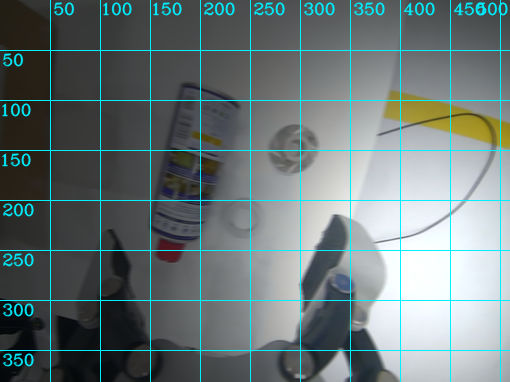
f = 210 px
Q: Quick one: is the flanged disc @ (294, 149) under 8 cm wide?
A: yes
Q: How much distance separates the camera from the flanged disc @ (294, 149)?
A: Its depth is about 27.0 cm.
